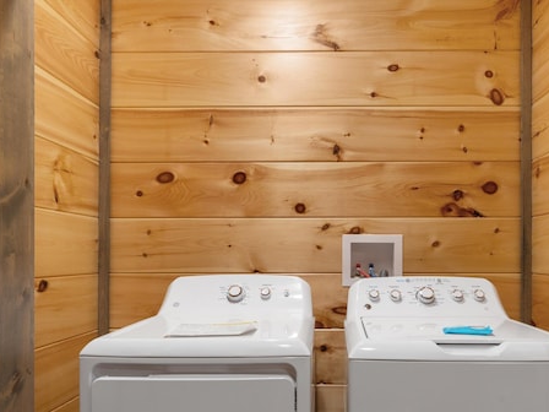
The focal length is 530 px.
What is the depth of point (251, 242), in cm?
228.9
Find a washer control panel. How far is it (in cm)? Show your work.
Location: (424, 297)
Endpoints: (349, 297), (500, 301)
Apparent size = √((500 - 349)² + (301 - 297)²) = 151 px
True size ≈ 55.9 cm
Depth = focal length × true size / apparent size = 530 × 55.9 / 151 = 196.2 cm
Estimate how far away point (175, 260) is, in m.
2.296
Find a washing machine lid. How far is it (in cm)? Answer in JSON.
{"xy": [457, 341], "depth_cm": 150.2}
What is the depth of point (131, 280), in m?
2.303
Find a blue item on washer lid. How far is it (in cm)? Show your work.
Location: (468, 330)
Endpoints: (441, 330), (493, 330)
Apparent size = 493 - 441 = 52 px
True size ≈ 15.4 cm
Depth = focal length × true size / apparent size = 530 × 15.4 / 52 = 157.0 cm
